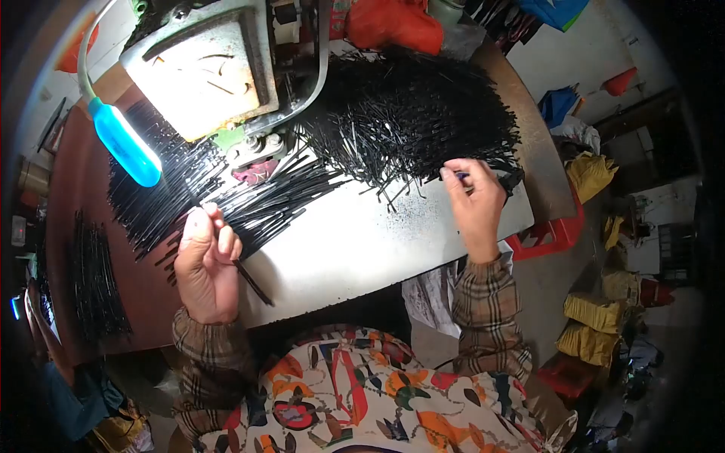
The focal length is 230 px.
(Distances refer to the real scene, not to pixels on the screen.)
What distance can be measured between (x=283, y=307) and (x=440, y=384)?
229 mm

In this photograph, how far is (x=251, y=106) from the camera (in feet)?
0.48

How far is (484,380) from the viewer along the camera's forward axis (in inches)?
8.44

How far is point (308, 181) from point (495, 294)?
0.30 meters

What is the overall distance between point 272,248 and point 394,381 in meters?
0.23

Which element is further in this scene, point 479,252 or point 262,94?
point 479,252

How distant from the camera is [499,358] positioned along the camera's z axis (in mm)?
239

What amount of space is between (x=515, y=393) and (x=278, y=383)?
12.11 inches

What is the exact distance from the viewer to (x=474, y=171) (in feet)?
0.85

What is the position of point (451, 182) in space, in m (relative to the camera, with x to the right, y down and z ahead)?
(0.124, -0.076, 0.289)

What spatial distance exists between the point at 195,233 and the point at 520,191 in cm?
55.1

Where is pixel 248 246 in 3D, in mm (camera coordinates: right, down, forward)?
(-150, 10, 289)

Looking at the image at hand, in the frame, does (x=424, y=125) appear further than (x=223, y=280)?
Yes

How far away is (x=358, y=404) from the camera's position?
0.21 meters

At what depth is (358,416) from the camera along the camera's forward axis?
7.62 inches

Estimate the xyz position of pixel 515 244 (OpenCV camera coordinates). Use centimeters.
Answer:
(91.3, 2.8, 113.5)

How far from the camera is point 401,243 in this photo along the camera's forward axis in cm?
33.2

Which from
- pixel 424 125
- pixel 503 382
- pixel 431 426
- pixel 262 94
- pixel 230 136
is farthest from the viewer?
pixel 424 125

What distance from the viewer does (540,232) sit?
1265mm

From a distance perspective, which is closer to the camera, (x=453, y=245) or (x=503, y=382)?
(x=503, y=382)

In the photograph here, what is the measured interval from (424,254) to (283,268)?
204 mm

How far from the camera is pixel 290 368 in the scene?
0.976 feet

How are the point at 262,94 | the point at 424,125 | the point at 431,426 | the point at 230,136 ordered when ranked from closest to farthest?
the point at 262,94 → the point at 431,426 → the point at 230,136 → the point at 424,125
